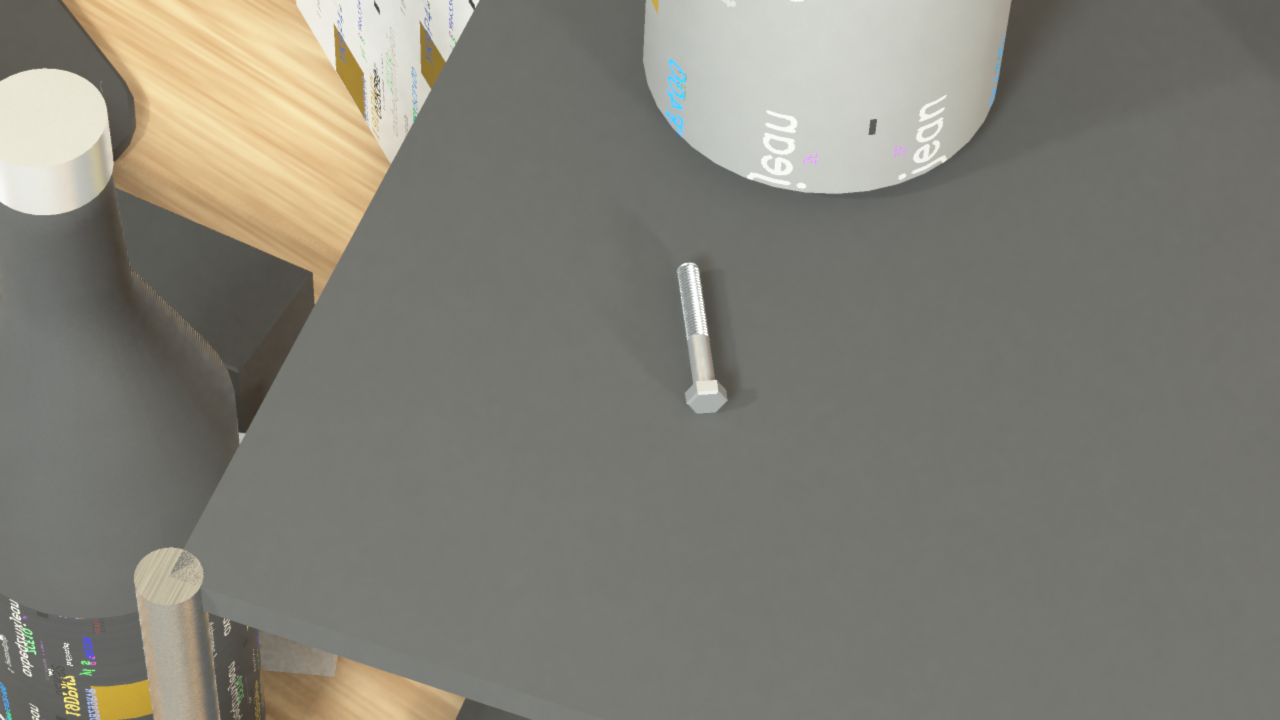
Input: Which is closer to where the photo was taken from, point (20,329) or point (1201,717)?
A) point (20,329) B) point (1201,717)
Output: B
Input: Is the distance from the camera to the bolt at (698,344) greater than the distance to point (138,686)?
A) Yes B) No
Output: B
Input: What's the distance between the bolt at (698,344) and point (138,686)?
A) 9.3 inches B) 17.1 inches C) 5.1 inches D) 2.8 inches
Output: A
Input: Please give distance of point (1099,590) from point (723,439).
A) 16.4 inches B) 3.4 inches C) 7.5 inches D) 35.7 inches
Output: B
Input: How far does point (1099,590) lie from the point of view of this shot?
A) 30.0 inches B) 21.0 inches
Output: A
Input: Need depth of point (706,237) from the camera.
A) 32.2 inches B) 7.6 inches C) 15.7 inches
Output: A
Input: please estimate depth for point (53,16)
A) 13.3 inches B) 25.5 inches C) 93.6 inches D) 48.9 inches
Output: D
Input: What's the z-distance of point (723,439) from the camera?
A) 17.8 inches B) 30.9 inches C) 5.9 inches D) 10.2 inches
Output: B
